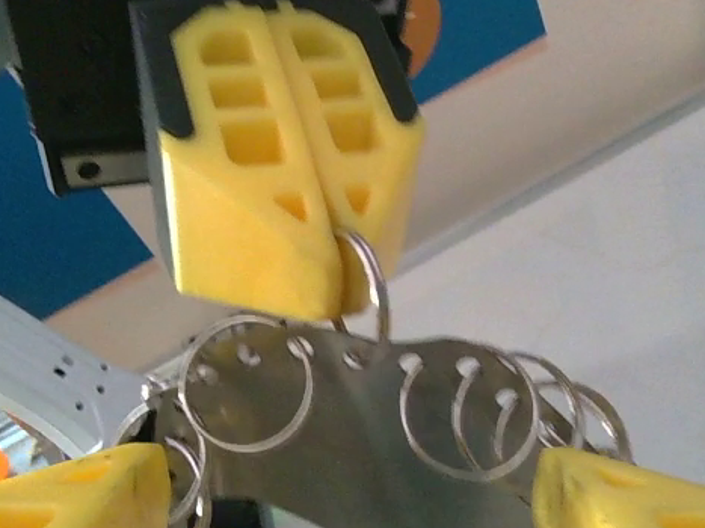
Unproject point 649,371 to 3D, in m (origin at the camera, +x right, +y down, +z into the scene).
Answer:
(0.225, 0.082, 0.451)

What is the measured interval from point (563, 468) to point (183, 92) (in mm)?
87

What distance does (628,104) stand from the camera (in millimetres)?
777

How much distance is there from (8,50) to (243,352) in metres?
0.16

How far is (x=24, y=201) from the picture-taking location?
2.095ft

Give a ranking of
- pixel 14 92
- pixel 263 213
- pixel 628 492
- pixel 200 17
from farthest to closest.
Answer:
pixel 14 92 > pixel 200 17 > pixel 263 213 > pixel 628 492

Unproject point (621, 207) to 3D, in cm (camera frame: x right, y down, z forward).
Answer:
(27.5, -5.8, 60.8)

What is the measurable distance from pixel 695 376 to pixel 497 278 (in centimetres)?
21.5

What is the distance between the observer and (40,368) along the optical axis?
1.298 feet

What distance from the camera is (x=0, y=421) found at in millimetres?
821

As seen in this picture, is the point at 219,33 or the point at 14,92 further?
the point at 14,92

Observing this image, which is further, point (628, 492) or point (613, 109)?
point (613, 109)

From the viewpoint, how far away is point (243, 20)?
11.8 cm

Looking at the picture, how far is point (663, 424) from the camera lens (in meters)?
0.41

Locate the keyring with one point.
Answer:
[308, 394]

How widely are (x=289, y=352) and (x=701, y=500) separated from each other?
75 millimetres

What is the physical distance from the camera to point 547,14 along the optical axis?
0.69 meters

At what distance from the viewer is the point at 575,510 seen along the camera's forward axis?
7.9cm
